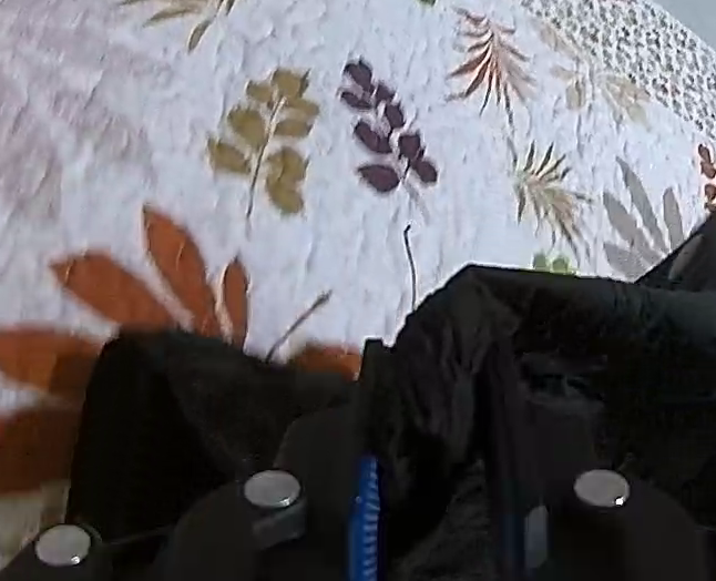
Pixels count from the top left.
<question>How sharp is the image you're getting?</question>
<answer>Rather soft and grainy.</answer>
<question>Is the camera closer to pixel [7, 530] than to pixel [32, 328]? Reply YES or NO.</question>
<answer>YES</answer>
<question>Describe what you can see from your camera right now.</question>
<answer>A white quilted cover printed with leaves in orange, olive, purple and grey fills most of the view. Bunched black fabric lies across the lower part, close to the gripper. The dark gripper parts at the bottom edge have round silver fasteners and a strip of blue between them.</answer>
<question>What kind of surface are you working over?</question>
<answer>A quilted fabric cover, probably on a bed.</answer>
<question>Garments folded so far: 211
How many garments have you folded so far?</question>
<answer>I have folded 211 garments so far.</answer>
